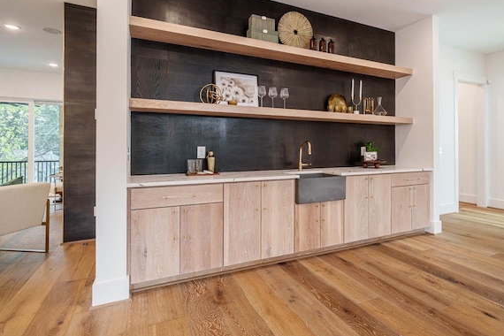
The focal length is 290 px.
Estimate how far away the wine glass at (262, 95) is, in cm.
301.6
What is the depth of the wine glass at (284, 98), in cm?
308.6
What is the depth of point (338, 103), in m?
3.54
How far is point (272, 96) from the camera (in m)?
3.01
